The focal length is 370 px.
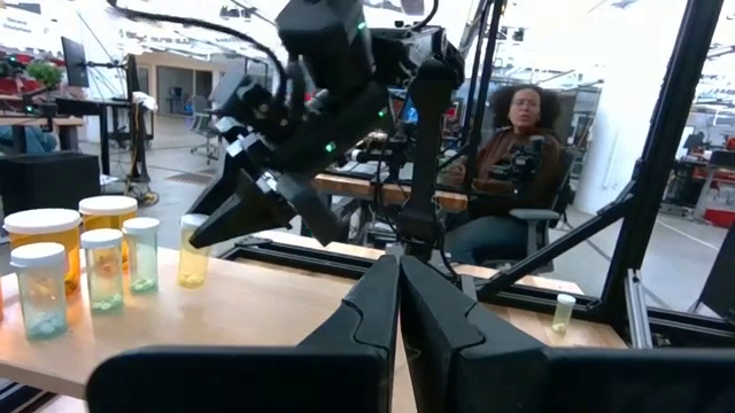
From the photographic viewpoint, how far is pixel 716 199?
16.088 ft

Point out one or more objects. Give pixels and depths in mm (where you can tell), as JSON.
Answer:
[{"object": "pale yellow bottle", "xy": [193, 252], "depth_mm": 308}, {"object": "seated person", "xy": [518, 137]}]

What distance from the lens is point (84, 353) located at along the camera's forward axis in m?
0.243

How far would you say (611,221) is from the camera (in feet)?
2.050

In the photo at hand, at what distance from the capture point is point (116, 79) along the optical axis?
376.6 cm

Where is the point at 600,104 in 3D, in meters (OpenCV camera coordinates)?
(2.882, -1.311, 4.619)

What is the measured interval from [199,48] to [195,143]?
136.4cm

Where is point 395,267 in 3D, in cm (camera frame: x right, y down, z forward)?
(0.6, 1.5, 9.4)

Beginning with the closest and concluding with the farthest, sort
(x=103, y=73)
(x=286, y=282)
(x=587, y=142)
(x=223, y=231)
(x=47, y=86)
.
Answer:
(x=223, y=231) → (x=286, y=282) → (x=47, y=86) → (x=103, y=73) → (x=587, y=142)

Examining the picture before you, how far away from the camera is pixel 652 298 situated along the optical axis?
2925 millimetres

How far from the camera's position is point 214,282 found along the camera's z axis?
0.355 metres

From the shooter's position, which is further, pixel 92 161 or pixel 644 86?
pixel 644 86

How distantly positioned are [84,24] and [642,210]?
477.6 centimetres

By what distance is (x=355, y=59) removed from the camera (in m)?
0.289

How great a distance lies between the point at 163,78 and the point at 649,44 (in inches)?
232.09

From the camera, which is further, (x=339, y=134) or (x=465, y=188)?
(x=465, y=188)

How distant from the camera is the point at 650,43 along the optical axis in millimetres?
4068

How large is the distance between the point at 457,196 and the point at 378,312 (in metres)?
1.658
